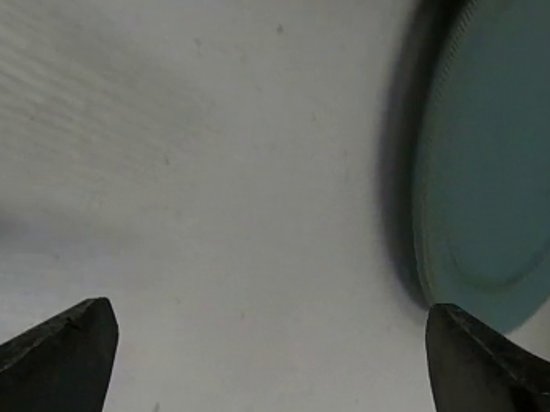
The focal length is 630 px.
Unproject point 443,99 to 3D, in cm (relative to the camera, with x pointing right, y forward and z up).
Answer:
(7.0, 26.2, 4.4)

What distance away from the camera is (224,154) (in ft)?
0.694

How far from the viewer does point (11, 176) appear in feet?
0.543

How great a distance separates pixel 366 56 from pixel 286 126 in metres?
0.048

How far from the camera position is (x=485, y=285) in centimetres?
33.7

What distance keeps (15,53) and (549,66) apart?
28.0 centimetres

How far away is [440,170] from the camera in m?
0.280

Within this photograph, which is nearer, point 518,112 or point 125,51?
point 125,51

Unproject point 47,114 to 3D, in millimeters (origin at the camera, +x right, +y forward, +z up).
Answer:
(-60, 168, 24)

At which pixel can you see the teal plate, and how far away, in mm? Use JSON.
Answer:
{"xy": [520, 160], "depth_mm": 342}

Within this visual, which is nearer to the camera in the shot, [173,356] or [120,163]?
[120,163]

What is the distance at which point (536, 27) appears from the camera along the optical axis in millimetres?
320

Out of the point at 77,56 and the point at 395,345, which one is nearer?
the point at 77,56

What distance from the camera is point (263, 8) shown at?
210 mm

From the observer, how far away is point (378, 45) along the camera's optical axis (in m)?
0.252

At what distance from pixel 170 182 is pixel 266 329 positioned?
77 mm

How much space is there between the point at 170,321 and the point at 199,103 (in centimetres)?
7.3

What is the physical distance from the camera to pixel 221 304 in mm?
225
